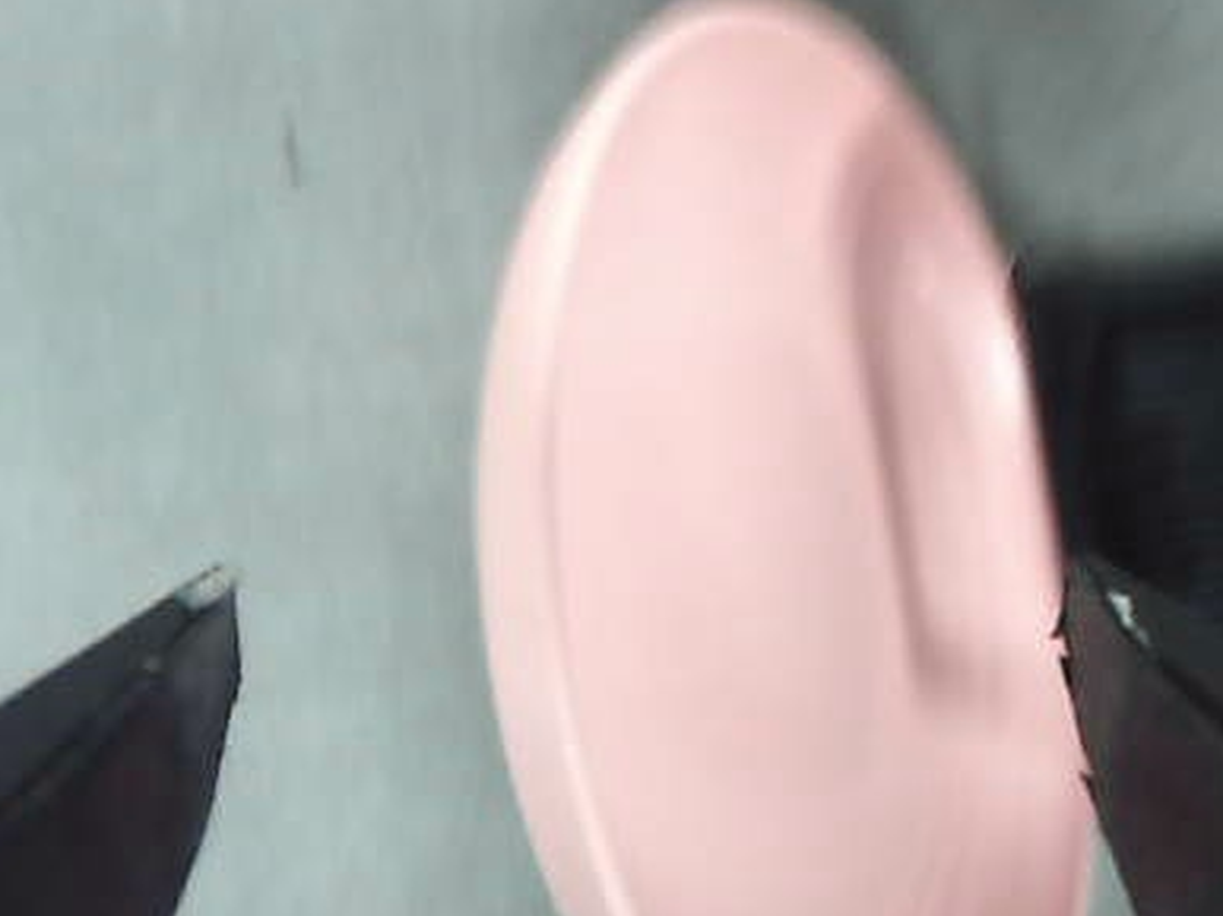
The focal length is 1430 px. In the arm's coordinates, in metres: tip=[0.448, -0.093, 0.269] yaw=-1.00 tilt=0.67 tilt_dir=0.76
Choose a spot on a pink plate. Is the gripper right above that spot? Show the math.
Pink plate: pixel (774, 518)
Spot straight below the gripper: (774, 656)
Gap right in the picture: about 0.000 m
Gap up in the picture: about 0.025 m
Picture right, in the arm's axes = (cos(yaw), sin(yaw)) = (cos(-1.00), sin(-1.00)) = (0.540, -0.841)
Picture up, in the arm's axes = (-sin(yaw), cos(yaw)) = (0.841, 0.540)
Move = gap right * picture right + gap up * picture up = 0.000 * (0.540, -0.841) + 0.025 * (0.841, 0.540) = (0.021, 0.014) m
Goal = tip + move = (0.448, -0.093) + (0.021, 0.014) = (0.469, -0.079) m
Length of the move = sqrt(0.021^2 + 0.014^2) = 0.025 m
Lined up (within 0.02 m)? 0.025 >= 0.02, so no
